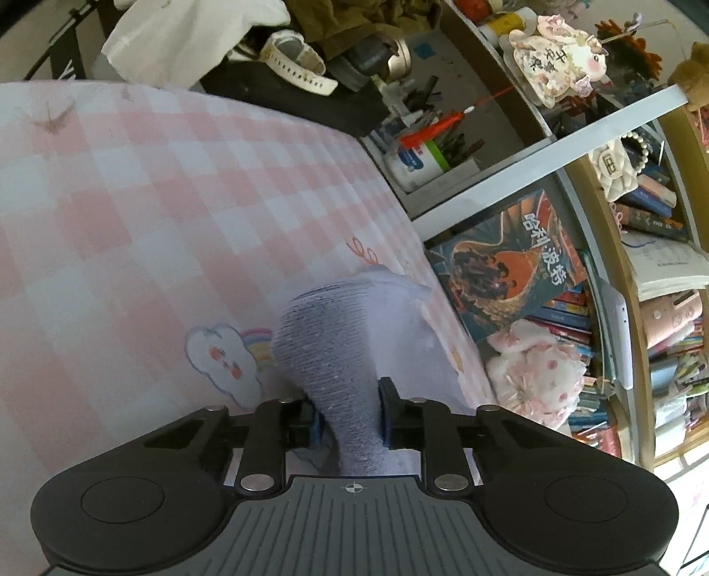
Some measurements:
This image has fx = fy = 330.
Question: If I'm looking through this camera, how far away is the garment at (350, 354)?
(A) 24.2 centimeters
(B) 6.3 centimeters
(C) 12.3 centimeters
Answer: (C) 12.3 centimeters

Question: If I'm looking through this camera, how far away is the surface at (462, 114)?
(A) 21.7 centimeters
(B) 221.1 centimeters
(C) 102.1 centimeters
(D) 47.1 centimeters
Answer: (D) 47.1 centimeters

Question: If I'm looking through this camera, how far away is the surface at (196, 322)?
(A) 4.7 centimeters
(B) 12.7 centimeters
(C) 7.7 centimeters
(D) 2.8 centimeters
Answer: (B) 12.7 centimeters

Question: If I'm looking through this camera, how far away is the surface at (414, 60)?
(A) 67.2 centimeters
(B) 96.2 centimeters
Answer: (A) 67.2 centimeters

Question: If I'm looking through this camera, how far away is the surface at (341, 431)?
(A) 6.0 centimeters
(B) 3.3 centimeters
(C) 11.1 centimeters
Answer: (C) 11.1 centimeters

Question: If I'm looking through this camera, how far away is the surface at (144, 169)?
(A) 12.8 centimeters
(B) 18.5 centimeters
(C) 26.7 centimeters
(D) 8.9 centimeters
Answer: (A) 12.8 centimeters

